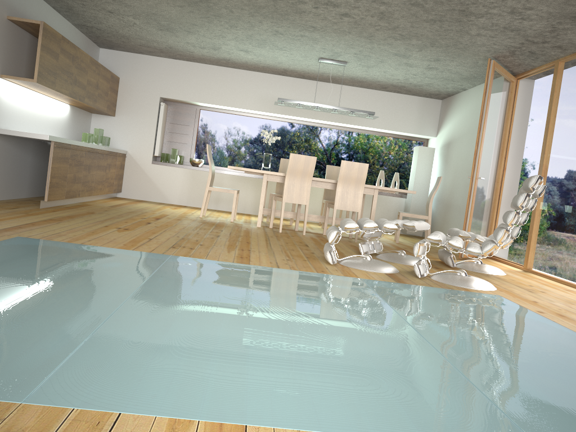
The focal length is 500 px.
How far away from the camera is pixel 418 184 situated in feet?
27.7

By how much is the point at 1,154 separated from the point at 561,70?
20.9ft

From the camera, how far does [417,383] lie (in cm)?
180

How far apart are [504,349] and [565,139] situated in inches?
151

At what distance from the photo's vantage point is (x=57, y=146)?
215 inches

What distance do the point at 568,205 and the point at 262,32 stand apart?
400 cm

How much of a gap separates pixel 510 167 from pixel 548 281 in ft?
6.80

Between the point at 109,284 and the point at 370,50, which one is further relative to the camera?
the point at 370,50

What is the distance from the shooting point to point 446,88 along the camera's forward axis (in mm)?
7853

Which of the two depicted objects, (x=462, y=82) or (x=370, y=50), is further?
(x=462, y=82)

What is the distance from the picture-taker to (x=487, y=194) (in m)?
6.37

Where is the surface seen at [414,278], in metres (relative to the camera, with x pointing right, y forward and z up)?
(1.05, 4.14, -0.65)

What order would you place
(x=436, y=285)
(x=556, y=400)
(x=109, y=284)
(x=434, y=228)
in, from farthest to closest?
(x=434, y=228) > (x=436, y=285) > (x=109, y=284) > (x=556, y=400)

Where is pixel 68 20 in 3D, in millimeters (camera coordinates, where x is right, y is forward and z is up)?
(-3025, 6884, 2492)

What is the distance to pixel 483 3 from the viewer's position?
4412 mm

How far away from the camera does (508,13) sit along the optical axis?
15.0ft

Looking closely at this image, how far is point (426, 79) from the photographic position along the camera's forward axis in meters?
7.45

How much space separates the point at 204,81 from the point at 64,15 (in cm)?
247

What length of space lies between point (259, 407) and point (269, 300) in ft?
4.25

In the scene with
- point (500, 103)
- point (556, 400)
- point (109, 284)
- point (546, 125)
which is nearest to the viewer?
point (556, 400)

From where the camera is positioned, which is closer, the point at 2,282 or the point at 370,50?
the point at 2,282

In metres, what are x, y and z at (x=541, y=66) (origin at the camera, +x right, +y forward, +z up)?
(3.06, 6.01, 1.63)

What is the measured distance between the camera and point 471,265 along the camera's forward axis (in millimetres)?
5200
